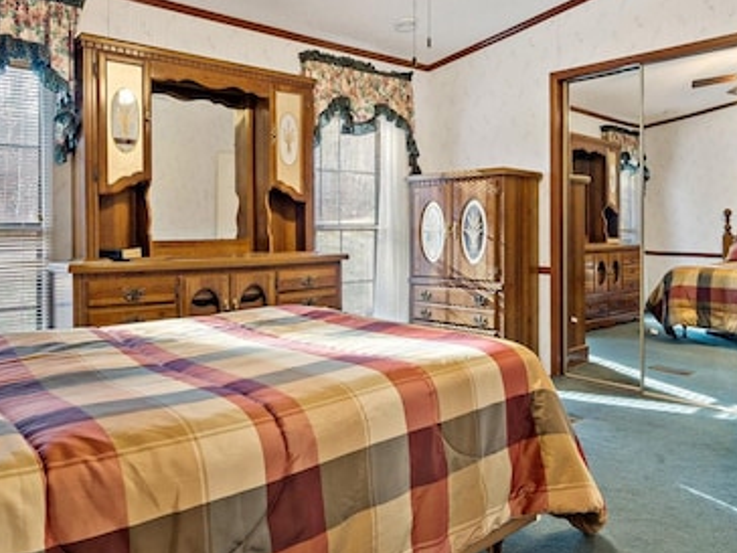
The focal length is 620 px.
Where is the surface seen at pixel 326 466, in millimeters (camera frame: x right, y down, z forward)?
(-90, 413, 1373)

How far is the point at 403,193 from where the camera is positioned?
513 centimetres

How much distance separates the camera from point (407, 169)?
5141 millimetres

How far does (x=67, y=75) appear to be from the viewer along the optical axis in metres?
3.26

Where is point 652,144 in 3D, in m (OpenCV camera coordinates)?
(1.86, -0.87, 4.02)

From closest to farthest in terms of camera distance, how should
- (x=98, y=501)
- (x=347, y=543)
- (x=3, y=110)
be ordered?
(x=98, y=501), (x=347, y=543), (x=3, y=110)

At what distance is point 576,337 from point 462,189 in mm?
1385

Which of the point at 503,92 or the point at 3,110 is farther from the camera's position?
the point at 503,92

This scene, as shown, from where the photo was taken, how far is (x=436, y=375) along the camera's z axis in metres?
1.66

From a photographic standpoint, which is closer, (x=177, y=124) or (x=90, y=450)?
(x=90, y=450)

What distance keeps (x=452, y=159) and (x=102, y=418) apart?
4392mm

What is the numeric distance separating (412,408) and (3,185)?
2698 mm

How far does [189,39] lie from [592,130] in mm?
2814

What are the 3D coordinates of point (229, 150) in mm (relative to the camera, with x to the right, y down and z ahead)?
(-897, -819, 4004)

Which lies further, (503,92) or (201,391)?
(503,92)

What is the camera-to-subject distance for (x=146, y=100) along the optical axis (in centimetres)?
345

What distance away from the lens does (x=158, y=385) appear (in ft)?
4.87

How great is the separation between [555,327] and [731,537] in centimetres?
240

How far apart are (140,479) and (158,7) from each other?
3.38 meters

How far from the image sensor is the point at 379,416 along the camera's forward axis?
4.87 ft

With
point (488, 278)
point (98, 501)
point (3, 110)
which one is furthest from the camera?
point (488, 278)

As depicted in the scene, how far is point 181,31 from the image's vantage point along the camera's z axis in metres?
3.83

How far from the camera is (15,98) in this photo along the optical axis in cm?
321
